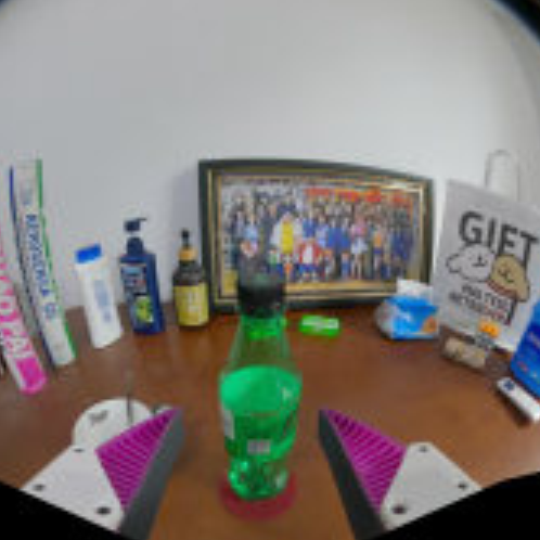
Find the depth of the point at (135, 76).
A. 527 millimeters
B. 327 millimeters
A. 527 millimeters
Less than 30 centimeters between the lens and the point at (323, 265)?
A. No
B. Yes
A. No
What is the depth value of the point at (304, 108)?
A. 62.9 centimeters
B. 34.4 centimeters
A. 62.9 centimeters
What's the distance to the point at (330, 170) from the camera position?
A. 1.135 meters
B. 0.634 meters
B. 0.634 meters
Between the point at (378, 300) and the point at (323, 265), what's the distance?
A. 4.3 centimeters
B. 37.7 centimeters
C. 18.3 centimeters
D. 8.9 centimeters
C. 18.3 centimeters
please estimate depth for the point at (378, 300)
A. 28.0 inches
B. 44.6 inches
A. 28.0 inches
